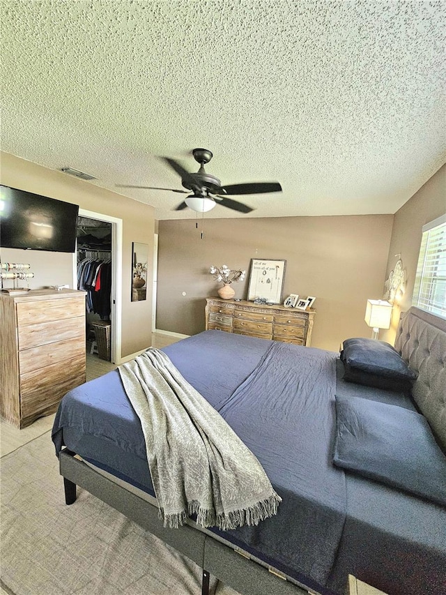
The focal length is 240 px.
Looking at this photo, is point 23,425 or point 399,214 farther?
point 399,214

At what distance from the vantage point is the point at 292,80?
121 centimetres

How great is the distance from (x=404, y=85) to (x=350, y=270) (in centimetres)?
298

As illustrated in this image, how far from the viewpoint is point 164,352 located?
7.76 feet

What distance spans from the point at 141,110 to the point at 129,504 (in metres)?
2.32

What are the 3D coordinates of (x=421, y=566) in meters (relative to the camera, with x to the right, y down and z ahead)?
(0.65, 0.88, 0.79)

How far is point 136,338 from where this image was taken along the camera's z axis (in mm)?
4160

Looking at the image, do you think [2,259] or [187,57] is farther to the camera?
[2,259]

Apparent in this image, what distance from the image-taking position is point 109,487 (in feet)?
4.52

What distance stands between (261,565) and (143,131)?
258 cm

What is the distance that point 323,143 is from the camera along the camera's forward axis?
179 centimetres

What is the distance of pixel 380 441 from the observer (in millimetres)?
1128

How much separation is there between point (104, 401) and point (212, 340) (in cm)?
153

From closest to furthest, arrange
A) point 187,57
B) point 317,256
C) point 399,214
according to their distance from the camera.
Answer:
point 187,57, point 399,214, point 317,256

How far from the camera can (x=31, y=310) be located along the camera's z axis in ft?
7.30

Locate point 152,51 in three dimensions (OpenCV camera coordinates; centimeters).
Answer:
(-32, -112, 110)

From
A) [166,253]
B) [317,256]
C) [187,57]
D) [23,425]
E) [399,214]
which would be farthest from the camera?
[166,253]

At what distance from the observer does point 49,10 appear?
0.95 meters

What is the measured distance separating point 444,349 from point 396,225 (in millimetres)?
2597

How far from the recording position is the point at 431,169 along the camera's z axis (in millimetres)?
2064

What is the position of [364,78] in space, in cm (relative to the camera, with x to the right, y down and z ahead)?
(69, -106, 117)

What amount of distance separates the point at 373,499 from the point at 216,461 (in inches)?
25.3

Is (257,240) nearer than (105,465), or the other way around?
(105,465)
